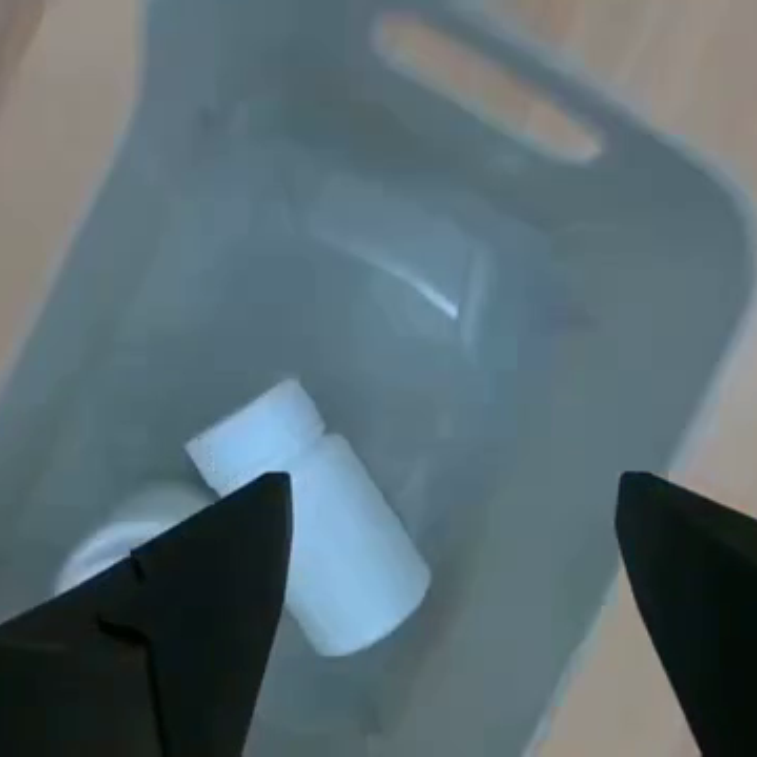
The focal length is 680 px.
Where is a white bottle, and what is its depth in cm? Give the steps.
Location: (356, 564)
Edges: (243, 408), (387, 633)
Size in the image = √((387 − 243)² + (633 − 408)²) = 267 px
Actual size ≈ 7.2 cm
Depth = focal length × actual size ÷ size in the image = 680 × 7.2 ÷ 267 = 18.3 cm
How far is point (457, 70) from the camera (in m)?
0.208
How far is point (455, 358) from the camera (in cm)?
21.5
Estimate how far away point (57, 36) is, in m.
0.191
